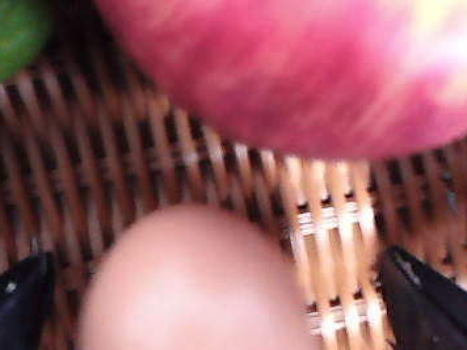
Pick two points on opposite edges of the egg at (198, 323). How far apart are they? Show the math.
Physical size ~ 3.7 cm
Edges: (80, 323), (306, 323)
Apparent size = 306 - 80 = 226 px
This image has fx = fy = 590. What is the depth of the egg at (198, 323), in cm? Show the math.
Depth = focal length * physical size / apparent size = 590 * 3.7 / 226 = 9.7 cm
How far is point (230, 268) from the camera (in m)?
0.094
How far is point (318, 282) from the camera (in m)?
0.129
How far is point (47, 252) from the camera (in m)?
0.123
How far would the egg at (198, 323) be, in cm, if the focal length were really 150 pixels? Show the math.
Depth = focal length * physical size / apparent size = 150 * 3.7 / 226 = 2.5 cm
